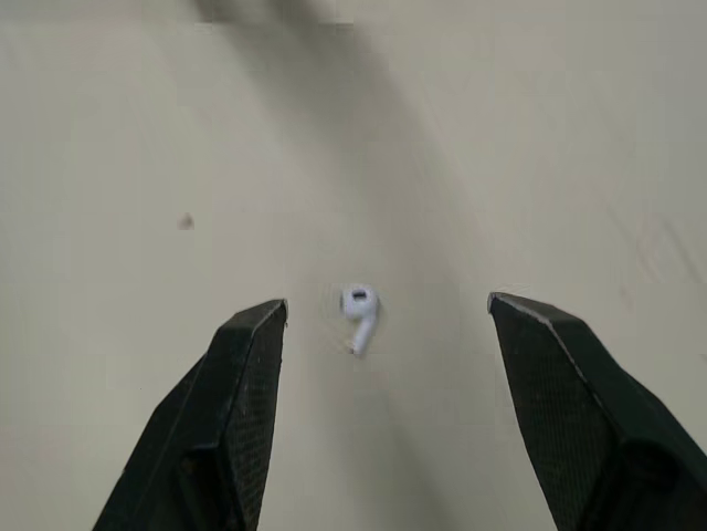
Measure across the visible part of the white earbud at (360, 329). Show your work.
Physical span: about 3.2 cm
Opposite edges: (360, 285), (360, 355)
Span in pixels = 355 - 285 = 70 px
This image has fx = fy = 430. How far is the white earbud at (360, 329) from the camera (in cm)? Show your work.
Depth = focal length * physical span / span in pixels = 430 * 3.2 / 70 = 19.7 cm
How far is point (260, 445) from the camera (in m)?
0.075
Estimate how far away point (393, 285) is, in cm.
20.6
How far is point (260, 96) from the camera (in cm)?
22.1
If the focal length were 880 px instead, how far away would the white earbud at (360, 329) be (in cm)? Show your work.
Depth = focal length * physical span / span in pixels = 880 * 3.2 / 70 = 40.2 cm
